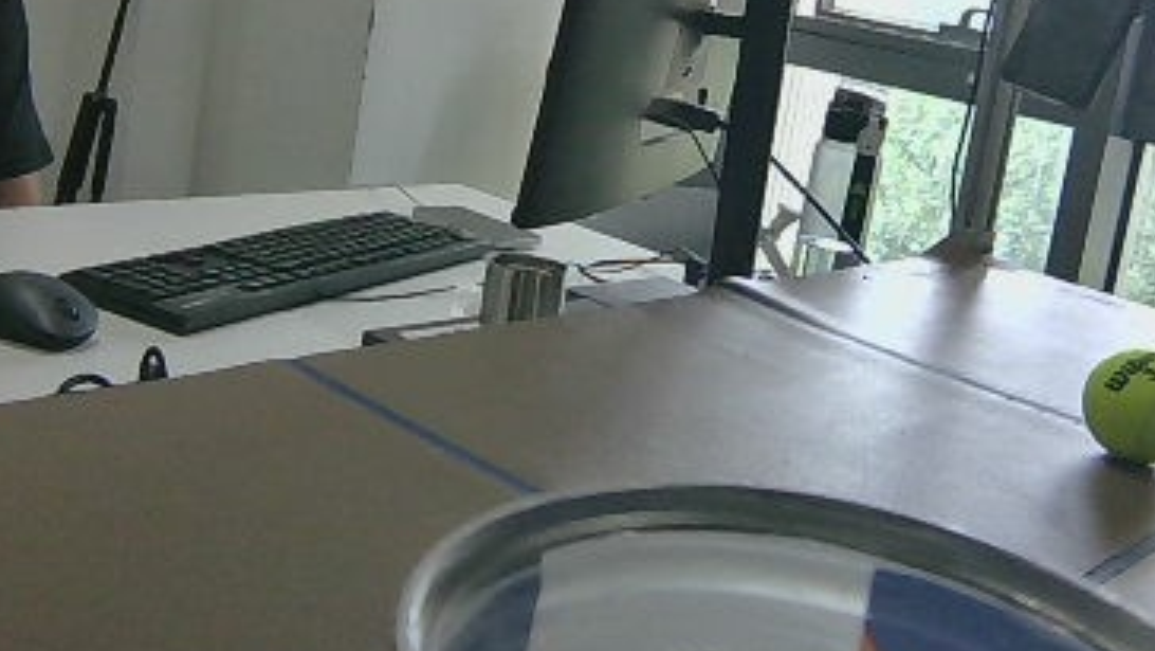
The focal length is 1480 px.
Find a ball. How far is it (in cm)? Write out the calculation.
Position in the image: (1140, 401)
Edge pixels: (1142, 350), (1142, 462)
Size in the image = 462 - 350 = 112 px
Real size ≈ 6.4 cm
Distance = focal length * real size / size in the image = 1480 * 6.4 / 112 = 84.6 cm
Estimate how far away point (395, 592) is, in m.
0.57
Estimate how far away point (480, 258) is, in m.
1.50
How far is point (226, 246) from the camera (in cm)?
135.3
